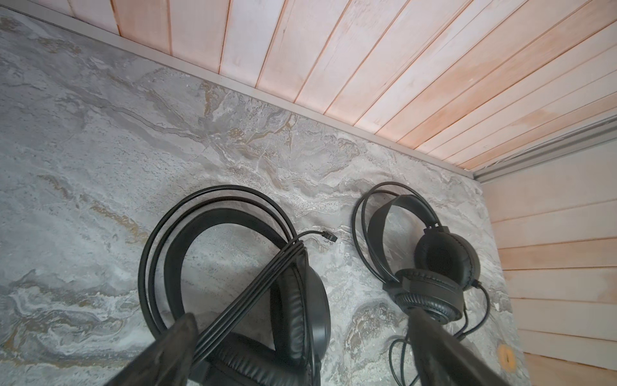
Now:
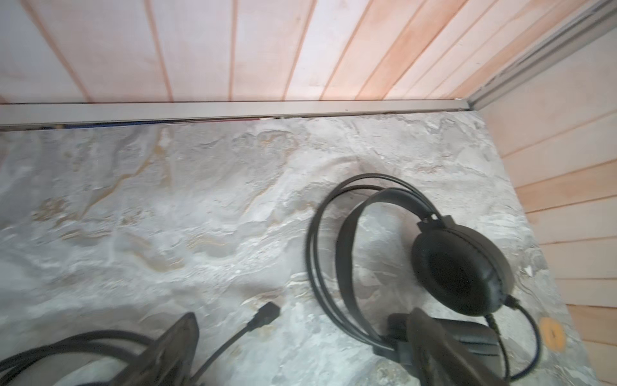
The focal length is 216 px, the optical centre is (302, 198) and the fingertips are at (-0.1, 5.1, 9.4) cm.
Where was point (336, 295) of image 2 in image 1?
[364, 250]
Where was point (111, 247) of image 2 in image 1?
[257, 164]
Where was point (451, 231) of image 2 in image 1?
[446, 233]
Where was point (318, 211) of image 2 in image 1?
[364, 196]
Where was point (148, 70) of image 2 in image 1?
[295, 82]
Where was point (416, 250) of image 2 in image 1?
[420, 245]
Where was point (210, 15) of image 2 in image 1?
[343, 67]
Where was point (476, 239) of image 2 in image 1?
[461, 239]
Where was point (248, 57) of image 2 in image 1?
[348, 94]
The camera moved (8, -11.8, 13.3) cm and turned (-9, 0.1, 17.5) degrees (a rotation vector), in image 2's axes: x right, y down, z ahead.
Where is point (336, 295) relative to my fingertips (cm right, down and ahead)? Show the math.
Same point in image 1: (364, 250)
Lens distortion: small
Without the rotation = (364, 250) rotated by (9, -0.1, -17.5) degrees = (370, 195)
Shift in y = 195 - 295 = -100 px
Pixels from centre = 195 - 198 = -3 px
Depth = (focal length * move down - pixels from centre * move ahead) / shift = (216 * (-11.8) - (-3) * 13.3) / (-100) = (-2548.8 - (-39.9)) / (-100) = -2508.9 / (-100) = 25.1 cm
Right of the camera: about 4.0 cm
Down from the camera: about 10.5 cm
From the fingertips = (right, down, depth) - fingertips = (4.0, 10.5, 25.1) - (-0.1, 5.1, 9.4) = (4.1, 5.4, 15.7) cm
If I closed now, would that point be between the fingertips? no
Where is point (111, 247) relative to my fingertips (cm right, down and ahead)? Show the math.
Same point in image 1: (257, 164)
Lens distortion: small
Without the rotation = (257, 164) rotated by (9, -0.1, -17.5) degrees = (241, 145)
Shift in x = 241 - 111 = 130 px
Pixels from centre = 241 - 302 = -61 px
Depth = (focal length * move right - pixels from centre * move ahead) / shift = (216 * 8 - (-61) * 13.3) / 130 = (1728 - (-811.3)) / 130 = 2539.3 / 130 = 19.5 cm
Right of the camera: about -17.2 cm
Down from the camera: about 4.1 cm
From the fingertips = (right, down, depth) - fingertips = (-17.2, 4.1, 19.5) - (-0.1, 5.1, 9.4) = (-17.1, -1.0, 10.1) cm
If I closed now, would that point be between the fingertips? no
